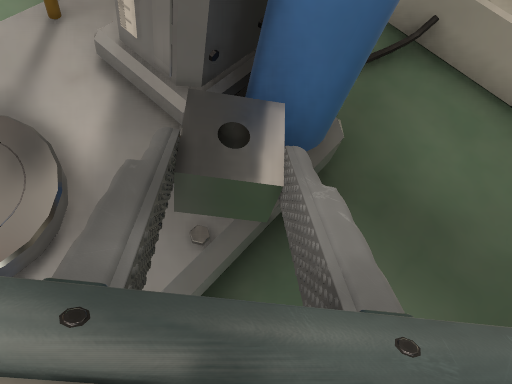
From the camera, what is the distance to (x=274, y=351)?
0.07 m

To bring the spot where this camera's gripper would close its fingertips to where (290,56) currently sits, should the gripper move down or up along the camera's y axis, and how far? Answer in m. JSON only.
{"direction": "up", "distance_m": 0.059}

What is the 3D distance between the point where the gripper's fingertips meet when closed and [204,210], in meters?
0.03

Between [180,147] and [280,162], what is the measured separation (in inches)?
1.86

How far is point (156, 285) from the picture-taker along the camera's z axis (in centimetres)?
24.2

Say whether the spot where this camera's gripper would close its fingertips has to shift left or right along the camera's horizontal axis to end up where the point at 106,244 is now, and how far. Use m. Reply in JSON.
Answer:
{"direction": "left", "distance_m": 0.025}

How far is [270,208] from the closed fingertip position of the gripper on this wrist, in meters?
0.03

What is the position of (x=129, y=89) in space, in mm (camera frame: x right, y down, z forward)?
(-93, -75, 306)

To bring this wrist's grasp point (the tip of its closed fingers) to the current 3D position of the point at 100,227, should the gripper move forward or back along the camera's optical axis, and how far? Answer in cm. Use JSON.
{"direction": "back", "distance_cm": 9.5}

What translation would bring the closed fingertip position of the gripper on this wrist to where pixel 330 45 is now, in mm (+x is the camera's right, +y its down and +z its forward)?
(52, -60, 10)

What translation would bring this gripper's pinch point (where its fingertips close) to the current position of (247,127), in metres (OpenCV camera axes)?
(0.009, -0.016, -0.003)

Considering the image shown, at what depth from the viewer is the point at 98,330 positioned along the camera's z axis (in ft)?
0.22

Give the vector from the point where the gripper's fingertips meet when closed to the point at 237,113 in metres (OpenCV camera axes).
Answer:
(0.004, -0.023, 0.001)

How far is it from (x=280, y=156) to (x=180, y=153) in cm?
4.7

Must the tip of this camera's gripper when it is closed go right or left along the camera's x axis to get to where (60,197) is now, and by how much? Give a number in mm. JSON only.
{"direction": "left", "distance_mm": 99}

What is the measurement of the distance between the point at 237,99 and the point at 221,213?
0.195 feet

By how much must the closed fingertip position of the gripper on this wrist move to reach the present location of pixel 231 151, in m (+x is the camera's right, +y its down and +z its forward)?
(0.001, -0.003, -0.011)

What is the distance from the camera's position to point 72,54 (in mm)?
312

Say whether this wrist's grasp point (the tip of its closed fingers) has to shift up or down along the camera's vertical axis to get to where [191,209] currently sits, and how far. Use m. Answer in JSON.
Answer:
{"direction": "down", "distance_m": 0.025}

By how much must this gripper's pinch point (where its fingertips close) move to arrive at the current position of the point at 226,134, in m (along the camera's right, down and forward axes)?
(-0.002, -0.013, 0.006)
